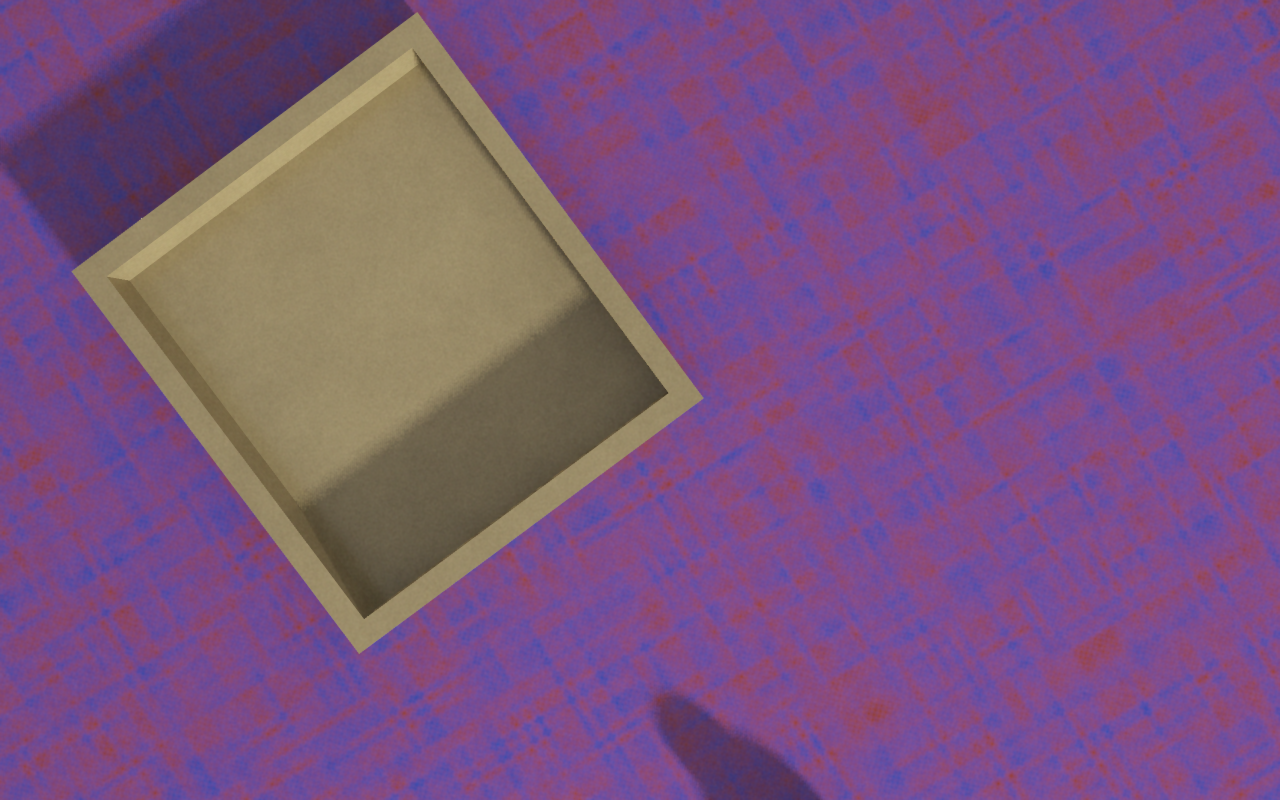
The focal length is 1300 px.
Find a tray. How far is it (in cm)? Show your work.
Location: (387, 333)
Edges: (244, 142), (530, 525)
Span in the image = sqrt((530 - 244)**2 + (525 - 142)**2) = 478 px
Physical span ~ 11.2 cm
Distance from the camera = focal length * physical span / span in the image = 1300 * 11.2 / 478 = 30.5 cm
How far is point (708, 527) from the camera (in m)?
0.325
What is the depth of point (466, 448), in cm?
32.2
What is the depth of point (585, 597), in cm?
32.6
